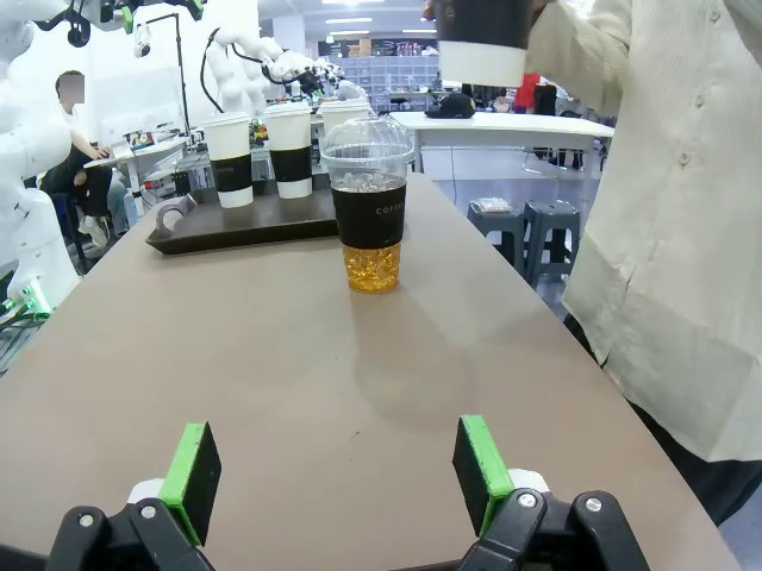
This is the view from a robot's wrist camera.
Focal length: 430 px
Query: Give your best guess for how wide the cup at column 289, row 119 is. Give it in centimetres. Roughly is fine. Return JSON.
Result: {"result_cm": 7}
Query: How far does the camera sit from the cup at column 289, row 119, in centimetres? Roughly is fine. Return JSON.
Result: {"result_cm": 68}
